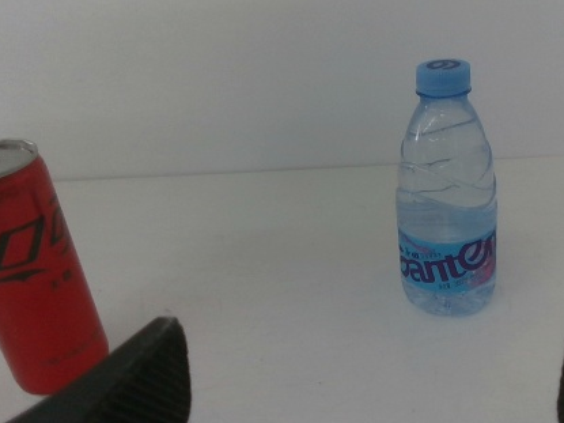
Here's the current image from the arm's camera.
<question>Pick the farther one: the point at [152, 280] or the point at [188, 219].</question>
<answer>the point at [188, 219]</answer>
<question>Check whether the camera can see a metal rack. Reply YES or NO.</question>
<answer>NO</answer>
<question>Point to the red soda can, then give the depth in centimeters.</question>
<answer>[12, 282], 34 cm</answer>
